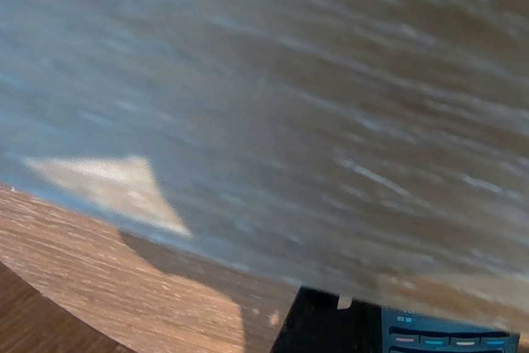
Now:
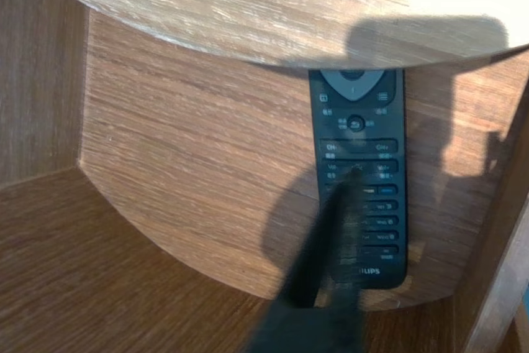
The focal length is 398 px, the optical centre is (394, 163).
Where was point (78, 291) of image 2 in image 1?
out of view
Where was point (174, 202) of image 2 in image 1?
[134, 283]
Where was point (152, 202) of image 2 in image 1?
[97, 281]
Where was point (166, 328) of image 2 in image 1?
out of view
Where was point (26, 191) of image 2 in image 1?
out of view
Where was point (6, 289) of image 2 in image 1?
out of view
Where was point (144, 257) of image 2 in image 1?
out of view
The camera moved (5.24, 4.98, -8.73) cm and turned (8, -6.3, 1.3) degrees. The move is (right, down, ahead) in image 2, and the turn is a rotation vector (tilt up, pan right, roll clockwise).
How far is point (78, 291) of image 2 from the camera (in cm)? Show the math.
In image 1: out of view, so can't triangulate
Estimated depth ≈ 20.7 cm
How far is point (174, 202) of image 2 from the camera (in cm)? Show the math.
In image 1: (134, 283)
Lens distortion: too large to triangulate
Estimated depth ≈ 25.2 cm
